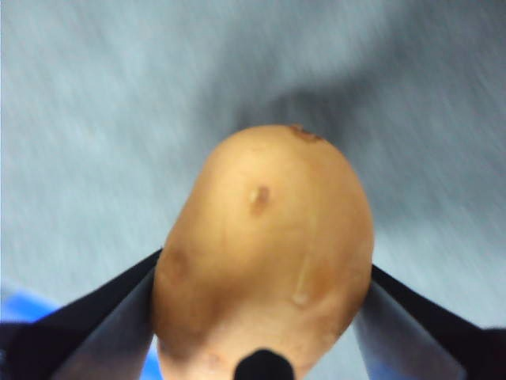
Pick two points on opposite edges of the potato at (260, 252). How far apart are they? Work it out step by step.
True size ≈ 5.5 cm
Endpoints: (162, 252), (371, 252)
Apparent size = 371 - 162 = 209 px
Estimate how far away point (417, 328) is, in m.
0.082
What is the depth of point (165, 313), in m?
0.089
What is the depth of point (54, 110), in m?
0.141
